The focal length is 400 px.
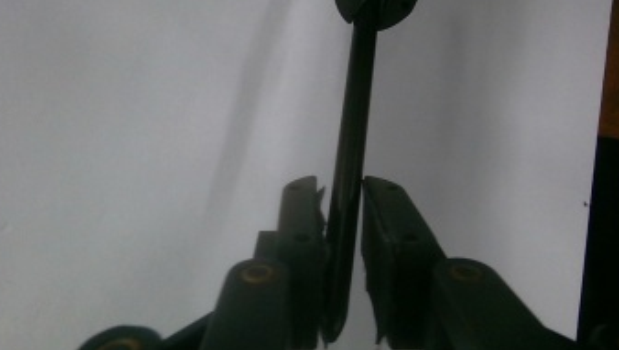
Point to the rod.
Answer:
(358, 83)

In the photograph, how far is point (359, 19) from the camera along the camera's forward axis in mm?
99

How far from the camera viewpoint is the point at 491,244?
0.538 ft

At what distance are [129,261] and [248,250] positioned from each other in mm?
42

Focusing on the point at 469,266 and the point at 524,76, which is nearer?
the point at 469,266

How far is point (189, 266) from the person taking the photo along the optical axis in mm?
142

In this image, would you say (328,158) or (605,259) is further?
(605,259)

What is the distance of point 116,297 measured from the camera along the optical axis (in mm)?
136

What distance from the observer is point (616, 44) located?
0.915ft

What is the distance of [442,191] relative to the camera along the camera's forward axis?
0.165 meters

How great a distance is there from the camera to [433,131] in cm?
17.0

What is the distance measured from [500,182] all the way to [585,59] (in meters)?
0.079

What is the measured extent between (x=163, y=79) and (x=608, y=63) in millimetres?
286

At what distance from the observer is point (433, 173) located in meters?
0.166

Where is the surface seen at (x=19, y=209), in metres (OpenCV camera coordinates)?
(-0.101, 0.012, 0.136)

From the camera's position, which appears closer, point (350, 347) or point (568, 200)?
point (350, 347)

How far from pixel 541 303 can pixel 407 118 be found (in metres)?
0.094

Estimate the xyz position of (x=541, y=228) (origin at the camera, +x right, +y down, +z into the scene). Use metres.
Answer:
(0.098, 0.023, 0.169)
